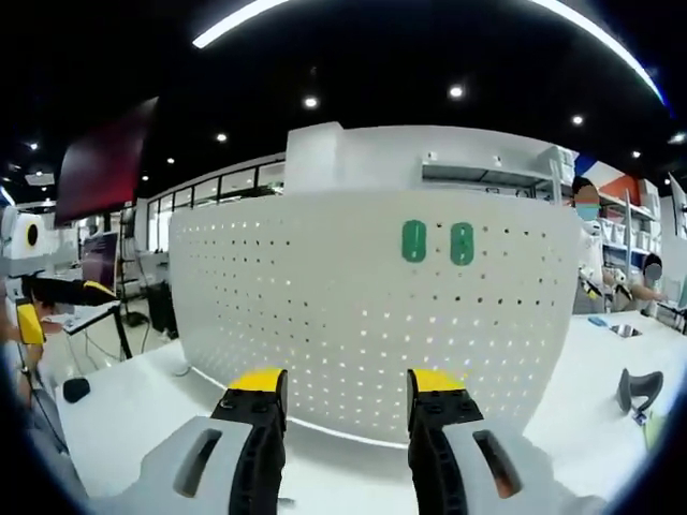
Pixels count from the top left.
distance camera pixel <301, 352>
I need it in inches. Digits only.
11.6

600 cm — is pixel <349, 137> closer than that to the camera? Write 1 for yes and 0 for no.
1

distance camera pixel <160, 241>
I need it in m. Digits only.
4.290

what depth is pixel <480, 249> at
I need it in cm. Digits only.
20.9

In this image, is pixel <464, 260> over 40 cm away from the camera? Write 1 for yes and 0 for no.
0

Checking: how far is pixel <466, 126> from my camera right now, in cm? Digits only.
216.4

